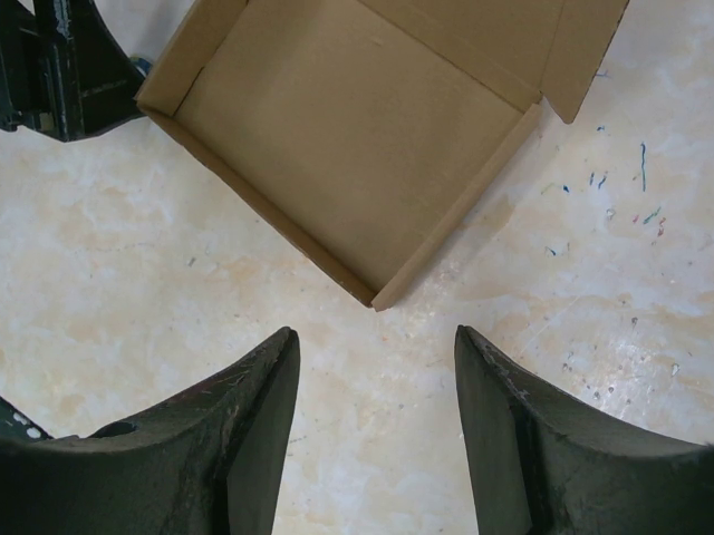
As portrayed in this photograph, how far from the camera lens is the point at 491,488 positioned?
99mm

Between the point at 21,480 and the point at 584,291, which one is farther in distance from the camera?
the point at 584,291

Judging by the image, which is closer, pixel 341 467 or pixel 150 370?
pixel 341 467

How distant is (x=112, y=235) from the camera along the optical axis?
13.61 inches

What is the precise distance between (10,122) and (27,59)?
0.032 m

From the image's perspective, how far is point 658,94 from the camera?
235 millimetres

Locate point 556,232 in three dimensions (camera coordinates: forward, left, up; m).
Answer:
(0.249, -0.106, 0.019)

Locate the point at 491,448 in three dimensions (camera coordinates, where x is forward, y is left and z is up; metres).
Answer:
(0.099, -0.028, -0.038)

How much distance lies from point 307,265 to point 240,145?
9.0 cm

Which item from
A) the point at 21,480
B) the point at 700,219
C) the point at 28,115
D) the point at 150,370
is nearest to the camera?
the point at 21,480

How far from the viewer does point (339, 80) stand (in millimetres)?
292

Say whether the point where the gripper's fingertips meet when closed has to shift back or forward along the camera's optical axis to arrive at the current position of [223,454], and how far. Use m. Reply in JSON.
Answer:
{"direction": "back", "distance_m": 0.069}

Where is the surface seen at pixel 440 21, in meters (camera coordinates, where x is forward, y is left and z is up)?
(0.270, -0.047, 0.139)

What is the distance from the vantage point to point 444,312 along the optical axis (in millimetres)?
268

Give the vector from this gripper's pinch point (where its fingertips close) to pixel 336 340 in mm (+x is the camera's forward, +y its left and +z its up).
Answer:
(140, 18, -22)

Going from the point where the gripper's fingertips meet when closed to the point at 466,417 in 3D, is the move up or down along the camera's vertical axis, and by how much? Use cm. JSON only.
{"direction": "down", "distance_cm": 1.8}

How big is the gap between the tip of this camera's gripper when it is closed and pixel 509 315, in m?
0.132

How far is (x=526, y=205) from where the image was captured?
255 millimetres

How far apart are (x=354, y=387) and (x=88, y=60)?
9.09 inches

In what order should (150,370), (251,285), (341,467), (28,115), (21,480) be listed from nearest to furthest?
(21,480) < (28,115) < (341,467) < (251,285) < (150,370)

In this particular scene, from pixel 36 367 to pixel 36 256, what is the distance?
0.081 metres

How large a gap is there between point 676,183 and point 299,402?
9.47 inches

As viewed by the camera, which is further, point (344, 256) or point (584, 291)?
point (344, 256)

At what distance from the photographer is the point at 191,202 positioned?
1.066 ft

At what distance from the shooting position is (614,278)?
0.239m

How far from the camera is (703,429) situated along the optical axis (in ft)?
0.733

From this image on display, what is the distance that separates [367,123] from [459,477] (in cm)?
20.9
